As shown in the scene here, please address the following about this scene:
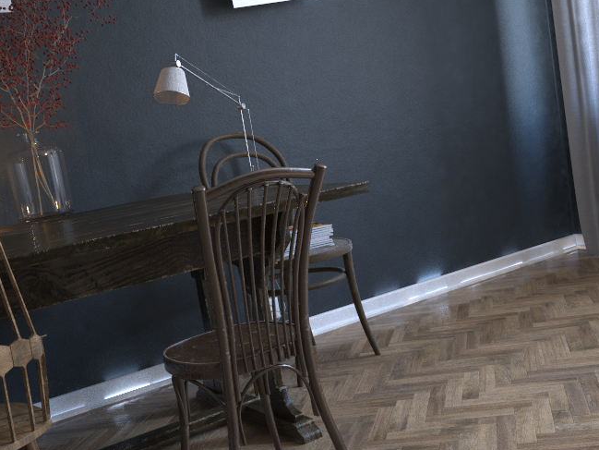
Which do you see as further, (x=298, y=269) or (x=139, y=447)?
(x=139, y=447)

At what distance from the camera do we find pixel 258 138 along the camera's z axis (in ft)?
11.0

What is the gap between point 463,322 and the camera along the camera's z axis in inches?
133

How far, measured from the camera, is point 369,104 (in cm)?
376

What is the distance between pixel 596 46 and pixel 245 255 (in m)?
2.50

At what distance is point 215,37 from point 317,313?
1.25 metres

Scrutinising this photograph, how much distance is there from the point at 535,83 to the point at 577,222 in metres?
0.81

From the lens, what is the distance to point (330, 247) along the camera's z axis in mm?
3018

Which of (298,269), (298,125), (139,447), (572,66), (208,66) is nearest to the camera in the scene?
(298,269)

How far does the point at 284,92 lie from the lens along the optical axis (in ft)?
11.6

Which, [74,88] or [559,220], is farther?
[559,220]

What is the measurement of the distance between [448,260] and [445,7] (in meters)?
1.24

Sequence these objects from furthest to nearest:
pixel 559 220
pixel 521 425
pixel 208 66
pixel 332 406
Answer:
pixel 559 220 → pixel 208 66 → pixel 332 406 → pixel 521 425

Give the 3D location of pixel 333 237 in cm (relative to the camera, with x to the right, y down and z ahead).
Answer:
(15, 5, 367)

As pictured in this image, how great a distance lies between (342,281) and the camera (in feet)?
12.1

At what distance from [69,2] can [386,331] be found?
1771mm

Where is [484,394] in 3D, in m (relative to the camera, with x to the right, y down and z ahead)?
(0.57, 0.52, 2.49)

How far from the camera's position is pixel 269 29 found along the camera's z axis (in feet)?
11.4

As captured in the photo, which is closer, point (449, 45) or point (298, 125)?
point (298, 125)

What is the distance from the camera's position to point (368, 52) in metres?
3.76

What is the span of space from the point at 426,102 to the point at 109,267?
225cm

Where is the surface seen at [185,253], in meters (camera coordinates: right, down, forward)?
(-0.30, 0.08, 2.21)

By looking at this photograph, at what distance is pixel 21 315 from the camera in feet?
9.76
